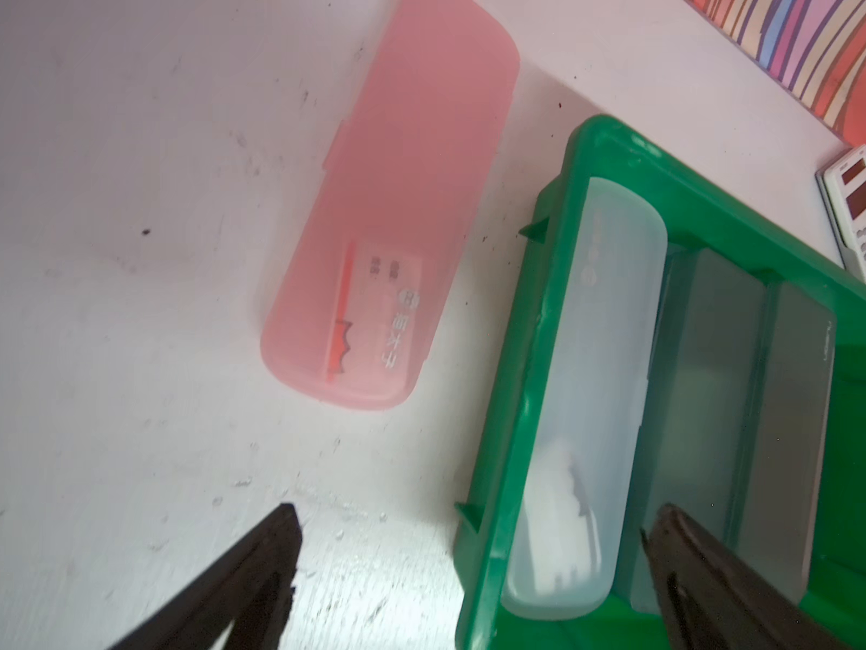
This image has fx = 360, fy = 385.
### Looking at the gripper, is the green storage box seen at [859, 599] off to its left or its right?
Right, no doubt.

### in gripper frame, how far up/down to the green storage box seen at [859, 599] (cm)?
The TCP, moving up or down in gripper coordinates to center on the green storage box seen at [859, 599], needs to go 23.8 centimetres down.

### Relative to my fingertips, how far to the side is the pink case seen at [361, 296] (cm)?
Roughly 5.4 centimetres left for the pink case seen at [361, 296].

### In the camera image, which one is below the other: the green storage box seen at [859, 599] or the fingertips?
In the camera image, the green storage box seen at [859, 599] is below the fingertips.

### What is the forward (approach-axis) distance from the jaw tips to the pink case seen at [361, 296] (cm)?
About 9.9 centimetres along the axis.

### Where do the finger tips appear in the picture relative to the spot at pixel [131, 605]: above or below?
The finger tips appear above the spot at pixel [131, 605] in the picture.

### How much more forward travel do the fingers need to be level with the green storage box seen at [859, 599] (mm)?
The green storage box seen at [859, 599]: 106 millimetres.

